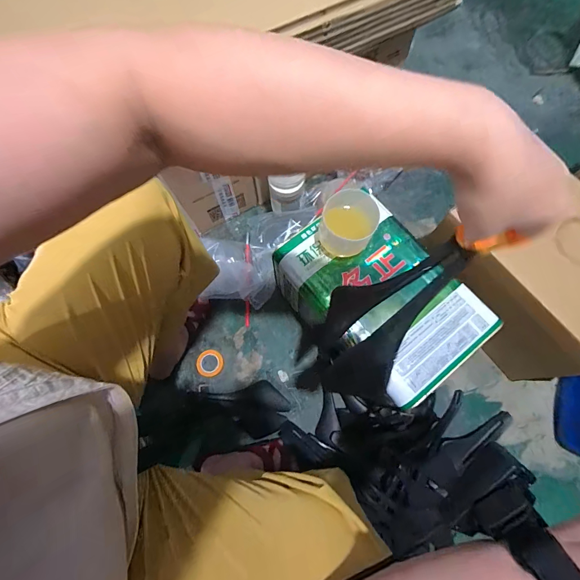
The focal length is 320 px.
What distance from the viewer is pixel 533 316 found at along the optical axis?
1.834 feet

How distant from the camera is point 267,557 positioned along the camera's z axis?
30.2 cm

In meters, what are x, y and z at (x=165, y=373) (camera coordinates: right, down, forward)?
(-0.270, 0.181, 0.692)

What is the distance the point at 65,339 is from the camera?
0.395m

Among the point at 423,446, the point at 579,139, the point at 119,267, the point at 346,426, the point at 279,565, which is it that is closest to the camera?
the point at 279,565

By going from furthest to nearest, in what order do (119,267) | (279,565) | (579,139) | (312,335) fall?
(579,139)
(312,335)
(119,267)
(279,565)

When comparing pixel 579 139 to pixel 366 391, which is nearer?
pixel 366 391

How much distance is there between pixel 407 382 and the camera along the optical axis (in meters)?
0.505

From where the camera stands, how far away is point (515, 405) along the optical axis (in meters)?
0.714

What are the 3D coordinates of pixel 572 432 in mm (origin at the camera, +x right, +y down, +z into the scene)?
(597, 300, 671)

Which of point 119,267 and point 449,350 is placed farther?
point 449,350

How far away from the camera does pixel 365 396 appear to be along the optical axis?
0.695 metres

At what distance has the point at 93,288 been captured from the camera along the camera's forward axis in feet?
1.273

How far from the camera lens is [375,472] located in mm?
628

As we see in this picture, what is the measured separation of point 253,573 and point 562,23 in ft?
5.644

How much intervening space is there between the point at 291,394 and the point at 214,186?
50.8 cm

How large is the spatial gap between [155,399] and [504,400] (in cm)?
79.1

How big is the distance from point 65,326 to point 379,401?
0.579m

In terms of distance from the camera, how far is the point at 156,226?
40.8 centimetres

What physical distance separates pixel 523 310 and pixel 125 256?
0.652 metres

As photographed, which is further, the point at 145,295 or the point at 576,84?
the point at 576,84

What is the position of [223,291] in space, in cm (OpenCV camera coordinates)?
(-15.4, 0.3, 73.9)

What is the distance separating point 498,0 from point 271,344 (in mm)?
1404
